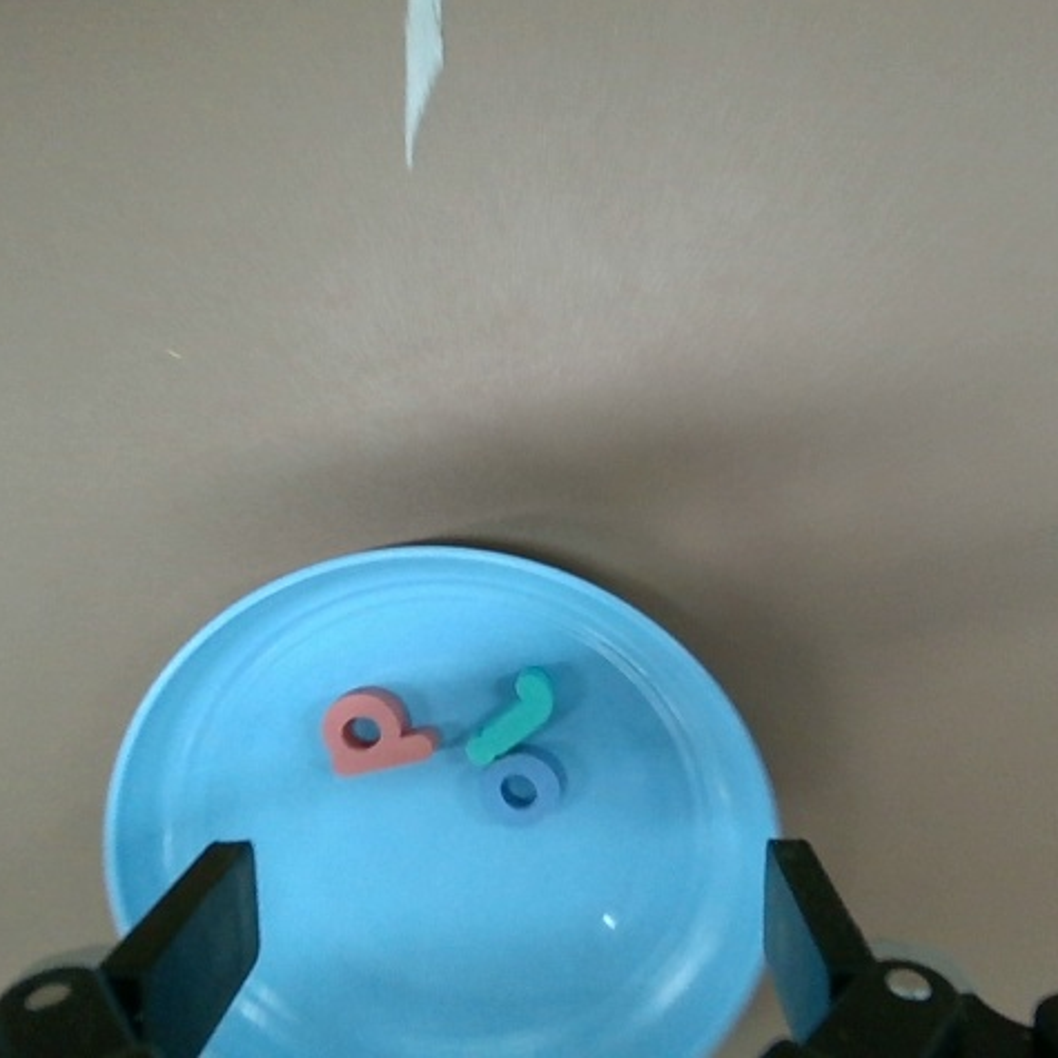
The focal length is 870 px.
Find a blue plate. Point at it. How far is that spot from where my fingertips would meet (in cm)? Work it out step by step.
Where the fingertips would meet: pixel (514, 859), depth ≈ 16.4 cm
Blue plate: pixel (439, 929), depth ≈ 27.1 cm
Ahead = object depth - fingertip depth = 27.1 - 16.4 = 10.7 cm
Right of the fingertips ≈ -3.0 cm
Down from the fingertips ≈ 6.3 cm
Total distance = √(ahead² + right² + down²) = √(10.7² + (-3.0)² + 6.3²) = 12.8 cm
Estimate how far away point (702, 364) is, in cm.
24.5
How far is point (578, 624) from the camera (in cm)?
24.5
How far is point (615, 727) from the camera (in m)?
0.26
